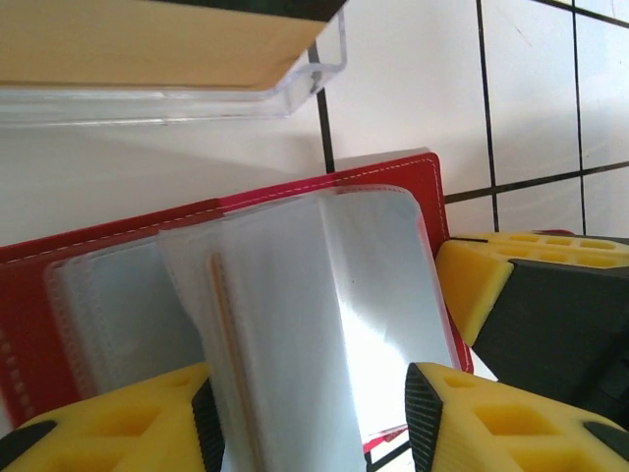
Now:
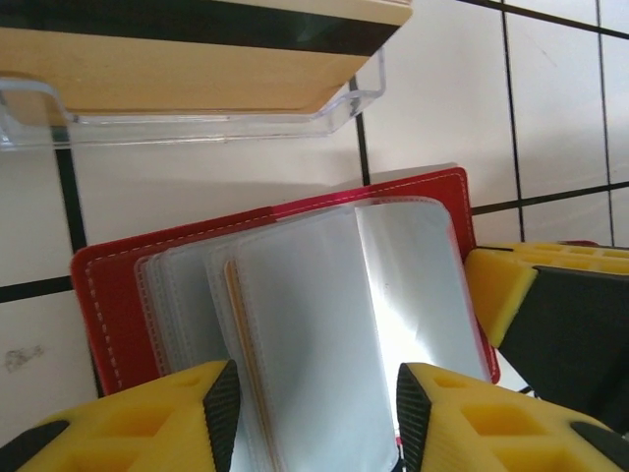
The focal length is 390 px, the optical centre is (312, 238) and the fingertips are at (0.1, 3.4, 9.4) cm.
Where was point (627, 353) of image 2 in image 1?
[605, 351]
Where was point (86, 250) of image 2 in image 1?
out of view
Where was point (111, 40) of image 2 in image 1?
out of view
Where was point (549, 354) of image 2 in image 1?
[525, 352]
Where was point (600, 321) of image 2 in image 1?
[579, 316]
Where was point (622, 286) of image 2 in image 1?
[601, 281]
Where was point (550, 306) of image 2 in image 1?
[526, 301]
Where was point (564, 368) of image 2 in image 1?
[540, 366]
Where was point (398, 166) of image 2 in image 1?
[364, 152]
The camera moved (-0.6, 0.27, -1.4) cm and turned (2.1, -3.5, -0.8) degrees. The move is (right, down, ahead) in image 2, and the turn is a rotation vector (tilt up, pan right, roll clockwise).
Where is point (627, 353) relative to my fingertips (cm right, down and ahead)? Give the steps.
In image 1: (605, 351)
Lens distortion: small
Corrected for the turn = (605, 351) rotated by (-2.1, 3.5, 0.8) degrees = (646, 377)
Parallax in y = 377 - 353 = 24 px
Pixels from centre = 377 - 238 = 139 px
Depth = (focal length × move down - pixels from centre × move ahead) / parallax = (390 × 0.27 - 139 × (-1.4)) / 24 = (105.3 - (-194.6)) / 24 = 299.9 / 24 = 12.5 cm
Right of the camera = (x - centre x) × depth / focal length = (627 - 312) × 12.5 / 390 = 10.1 cm
Down from the camera = (y - centre y) × depth / focal length = (353 - 238) × 12.5 / 390 = 3.7 cm
From the fingertips = (right, down, depth) - fingertips = (10.1, 3.7, 12.5) - (0.1, 3.4, 9.4) = (10.0, 0.3, 3.1) cm
If I closed now, would that point be between the fingertips? no
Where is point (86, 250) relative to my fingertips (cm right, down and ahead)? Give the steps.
In image 1: out of view, so can't triangulate
Depth by eye ≈ 10.1 cm
Right of the camera = (x - centre x) × depth / focal length = (86 - 312) × 10.1 / 390 = -5.9 cm
Down from the camera = (y - centre y) × depth / focal length = (250 - 238) × 10.1 / 390 = 0.3 cm
From the fingertips = (right, down, depth) - fingertips = (-5.9, 0.3, 10.1) - (0.1, 3.4, 9.4) = (-6.0, -3.1, 0.7) cm
If I closed now, would that point be between the fingertips? no
